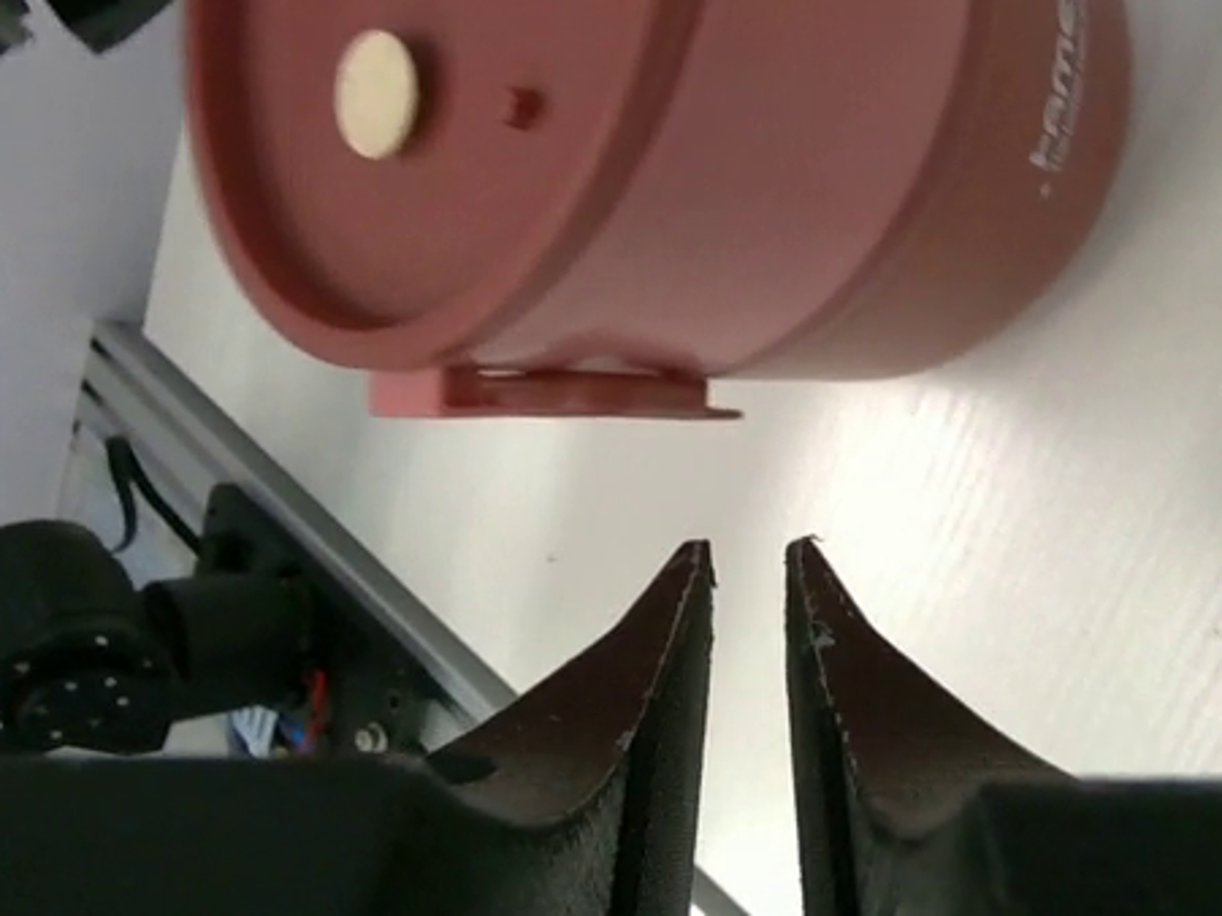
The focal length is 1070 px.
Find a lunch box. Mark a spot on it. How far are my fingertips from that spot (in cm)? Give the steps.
Where the fingertips would meet: at (742, 559), depth ≈ 14.9 cm
Lunch box: at (665, 58), depth ≈ 13.7 cm
Ahead = object depth − fingertip depth = 13.7 − 14.9 = -1.2 cm
Right of the fingertips ≈ -1.0 cm
Down from the fingertips ≈ -6.6 cm
Distance = √(ahead² + right² + down²) = √((-1.2)² + (-1.0)² + (-6.6)²) = 6.8 cm
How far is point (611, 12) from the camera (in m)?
0.15
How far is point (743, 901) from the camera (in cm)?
34.1
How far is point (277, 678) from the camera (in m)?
0.47
